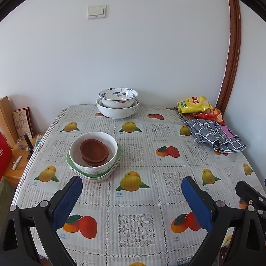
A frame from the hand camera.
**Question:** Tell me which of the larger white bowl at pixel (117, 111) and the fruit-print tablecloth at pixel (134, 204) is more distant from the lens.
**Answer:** larger white bowl

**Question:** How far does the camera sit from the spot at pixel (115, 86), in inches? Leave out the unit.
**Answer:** 24.9

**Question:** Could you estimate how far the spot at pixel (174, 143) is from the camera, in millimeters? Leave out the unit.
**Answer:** 451

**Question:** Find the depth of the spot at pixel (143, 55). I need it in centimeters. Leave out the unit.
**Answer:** 55.7

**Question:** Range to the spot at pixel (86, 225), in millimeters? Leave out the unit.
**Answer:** 202

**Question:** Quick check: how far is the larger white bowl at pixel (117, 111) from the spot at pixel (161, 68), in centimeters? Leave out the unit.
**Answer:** 35.1

